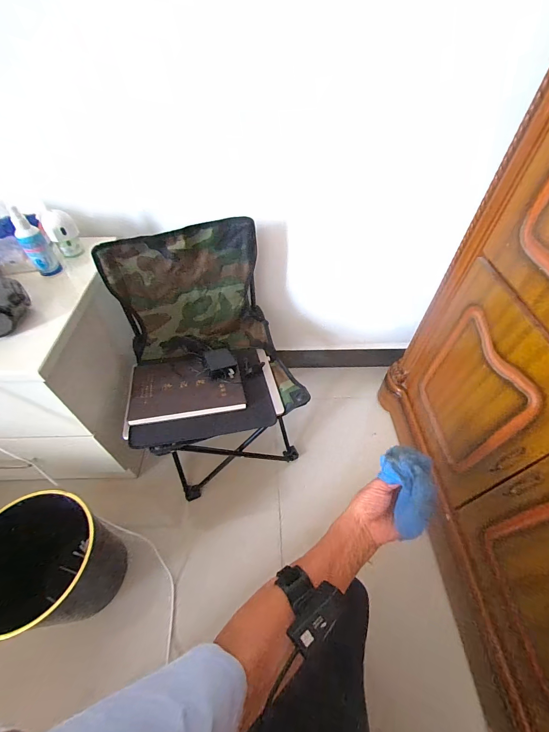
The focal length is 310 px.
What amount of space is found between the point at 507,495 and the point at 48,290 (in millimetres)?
991

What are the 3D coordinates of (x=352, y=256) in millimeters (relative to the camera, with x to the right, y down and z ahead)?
(235, -329, 934)

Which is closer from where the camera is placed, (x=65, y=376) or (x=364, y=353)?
(x=65, y=376)

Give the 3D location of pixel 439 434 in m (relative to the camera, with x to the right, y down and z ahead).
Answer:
(0.395, 0.165, 0.742)

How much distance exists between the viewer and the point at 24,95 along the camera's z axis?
835 mm

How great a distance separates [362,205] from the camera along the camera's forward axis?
886mm

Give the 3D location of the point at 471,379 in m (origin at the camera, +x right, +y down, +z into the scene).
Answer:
(0.397, 0.027, 0.623)

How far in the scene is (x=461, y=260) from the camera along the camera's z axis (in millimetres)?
620

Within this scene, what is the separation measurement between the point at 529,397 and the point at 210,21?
1.48 meters

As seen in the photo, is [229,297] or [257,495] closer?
[229,297]

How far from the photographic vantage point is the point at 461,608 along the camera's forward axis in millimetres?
654

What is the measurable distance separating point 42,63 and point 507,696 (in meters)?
1.81

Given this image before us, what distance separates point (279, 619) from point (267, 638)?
23 millimetres

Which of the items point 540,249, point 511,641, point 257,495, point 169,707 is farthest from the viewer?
point 257,495

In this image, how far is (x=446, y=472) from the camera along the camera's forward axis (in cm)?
70.8

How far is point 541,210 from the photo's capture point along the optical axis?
1.517 feet

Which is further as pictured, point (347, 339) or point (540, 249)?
point (347, 339)

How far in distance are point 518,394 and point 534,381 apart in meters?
0.04

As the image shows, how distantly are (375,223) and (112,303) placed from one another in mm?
744

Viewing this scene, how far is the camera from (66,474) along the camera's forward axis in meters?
0.78

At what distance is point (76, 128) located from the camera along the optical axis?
0.91 meters

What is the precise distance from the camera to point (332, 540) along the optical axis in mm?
429

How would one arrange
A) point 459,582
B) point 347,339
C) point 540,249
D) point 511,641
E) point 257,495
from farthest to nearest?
1. point 347,339
2. point 257,495
3. point 459,582
4. point 511,641
5. point 540,249
